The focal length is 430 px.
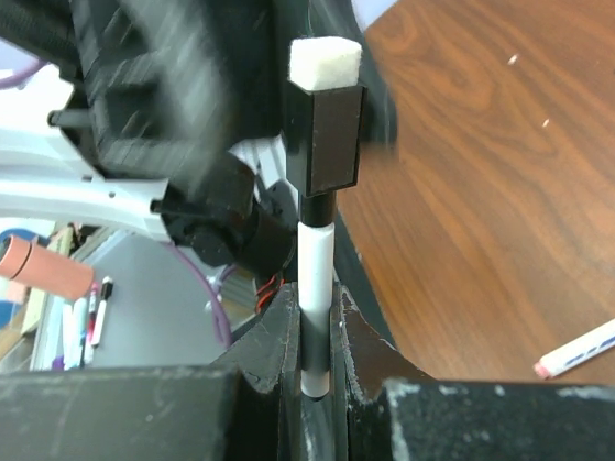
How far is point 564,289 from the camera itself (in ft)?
0.928

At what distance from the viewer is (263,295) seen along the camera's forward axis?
1.454 ft

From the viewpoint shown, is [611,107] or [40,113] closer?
[40,113]

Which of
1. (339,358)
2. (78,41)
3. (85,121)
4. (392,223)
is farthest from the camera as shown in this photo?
(392,223)

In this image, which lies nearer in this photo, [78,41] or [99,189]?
[78,41]

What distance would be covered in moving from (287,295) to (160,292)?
1.651ft

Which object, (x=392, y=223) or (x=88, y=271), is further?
(x=88, y=271)

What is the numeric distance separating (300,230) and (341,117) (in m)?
0.033

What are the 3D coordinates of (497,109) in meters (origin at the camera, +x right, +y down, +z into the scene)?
(0.170, -0.108, 0.383)

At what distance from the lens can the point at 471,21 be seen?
45.7cm

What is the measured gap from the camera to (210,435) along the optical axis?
0.032 meters

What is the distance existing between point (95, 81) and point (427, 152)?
1.093 feet

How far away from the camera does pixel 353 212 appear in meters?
0.439

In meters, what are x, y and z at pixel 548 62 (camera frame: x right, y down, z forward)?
(0.210, -0.147, 0.372)

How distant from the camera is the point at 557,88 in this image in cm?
35.5

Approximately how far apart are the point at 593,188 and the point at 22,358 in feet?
7.754

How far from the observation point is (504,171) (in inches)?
13.86

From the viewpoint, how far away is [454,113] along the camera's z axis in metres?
0.413

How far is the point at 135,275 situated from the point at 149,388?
665mm

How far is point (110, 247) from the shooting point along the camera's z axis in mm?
751

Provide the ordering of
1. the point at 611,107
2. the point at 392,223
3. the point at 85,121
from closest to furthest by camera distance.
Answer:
the point at 85,121
the point at 611,107
the point at 392,223

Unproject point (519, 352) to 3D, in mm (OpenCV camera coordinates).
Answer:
(143, 82, 283)

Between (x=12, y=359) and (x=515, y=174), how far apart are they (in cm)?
232.0
